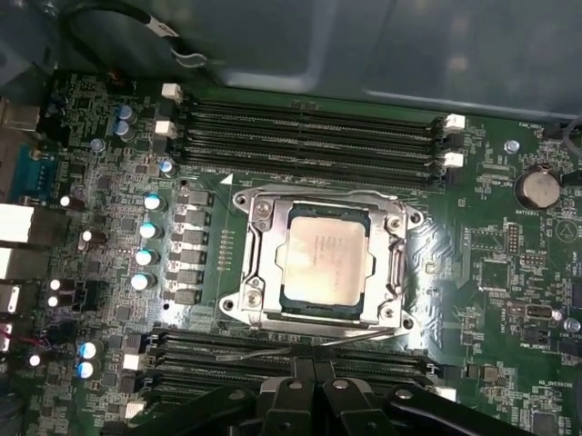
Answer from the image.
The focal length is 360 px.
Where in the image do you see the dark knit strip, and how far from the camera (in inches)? This photo doesn't show any dark knit strip.
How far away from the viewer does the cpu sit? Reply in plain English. The camera is separated from the cpu by 7.3 inches.
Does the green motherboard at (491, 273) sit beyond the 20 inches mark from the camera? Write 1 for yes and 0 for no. 0
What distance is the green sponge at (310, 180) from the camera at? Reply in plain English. No green sponge in view, so I can't say.
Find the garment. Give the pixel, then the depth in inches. I can't spot any garment.
